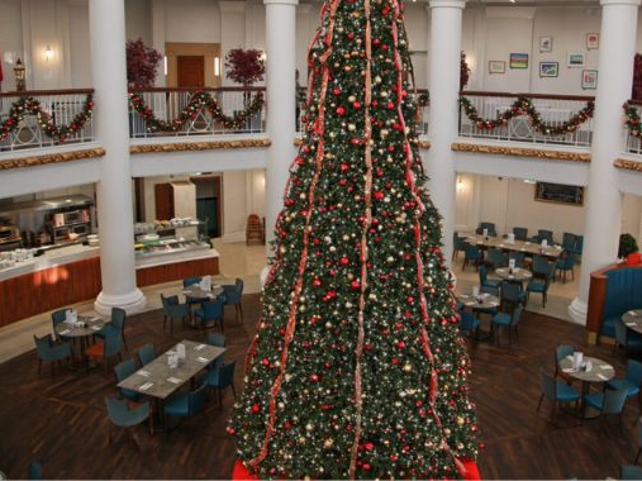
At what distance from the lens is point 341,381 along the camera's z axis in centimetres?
673

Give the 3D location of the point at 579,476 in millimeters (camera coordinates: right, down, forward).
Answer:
(3224, 2949, 9287)

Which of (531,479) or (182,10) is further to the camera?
(182,10)

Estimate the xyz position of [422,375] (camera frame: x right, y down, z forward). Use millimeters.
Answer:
(919, 1223, 6818)

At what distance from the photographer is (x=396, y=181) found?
21.5ft

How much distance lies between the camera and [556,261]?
17.4 m

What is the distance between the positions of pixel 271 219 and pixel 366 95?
33.6 feet

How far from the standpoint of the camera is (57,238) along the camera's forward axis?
17.5 m

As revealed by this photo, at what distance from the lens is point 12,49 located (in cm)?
1693

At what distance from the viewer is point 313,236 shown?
21.7 ft

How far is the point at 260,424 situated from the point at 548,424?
5.16m

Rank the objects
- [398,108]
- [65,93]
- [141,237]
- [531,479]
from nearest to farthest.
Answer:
[398,108] < [531,479] < [65,93] < [141,237]

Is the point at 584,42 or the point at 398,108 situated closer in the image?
the point at 398,108

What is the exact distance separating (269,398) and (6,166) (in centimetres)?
748

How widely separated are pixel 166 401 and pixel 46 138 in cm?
574

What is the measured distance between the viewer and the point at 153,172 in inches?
598

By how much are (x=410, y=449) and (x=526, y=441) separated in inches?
156

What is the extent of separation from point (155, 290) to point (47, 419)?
6.11 meters

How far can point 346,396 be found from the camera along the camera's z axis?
6724 mm

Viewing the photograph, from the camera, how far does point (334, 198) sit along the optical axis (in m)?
6.59

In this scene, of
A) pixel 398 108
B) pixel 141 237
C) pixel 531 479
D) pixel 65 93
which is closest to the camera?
pixel 398 108

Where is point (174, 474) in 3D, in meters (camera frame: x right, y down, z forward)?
(-1.79, 2.86, 9.36)

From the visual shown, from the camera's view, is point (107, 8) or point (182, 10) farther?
point (182, 10)
